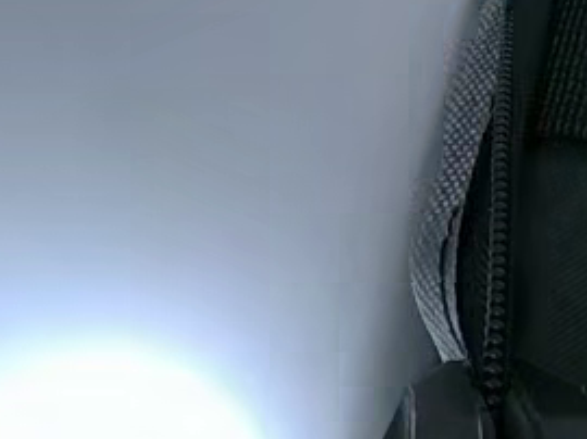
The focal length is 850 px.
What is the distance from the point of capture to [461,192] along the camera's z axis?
10.4cm

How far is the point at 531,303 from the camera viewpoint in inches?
4.14

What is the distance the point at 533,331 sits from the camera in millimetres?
104

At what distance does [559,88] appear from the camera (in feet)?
0.40

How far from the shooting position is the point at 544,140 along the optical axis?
11.9cm

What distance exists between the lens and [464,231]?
100 mm

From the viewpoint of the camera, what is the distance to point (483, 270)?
0.311 ft

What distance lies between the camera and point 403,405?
0.08 meters
